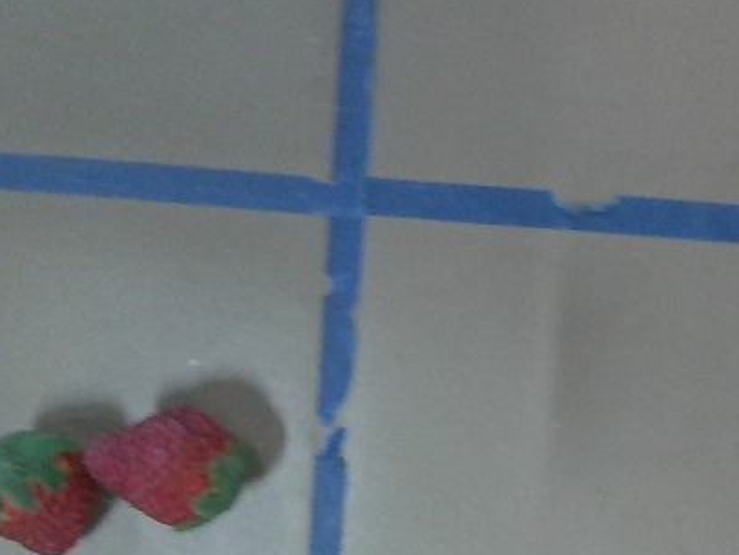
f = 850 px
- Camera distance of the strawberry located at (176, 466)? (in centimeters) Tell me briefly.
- It's about 21.4 centimetres away.
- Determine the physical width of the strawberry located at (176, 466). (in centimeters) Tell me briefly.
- Around 3.4 centimetres across.
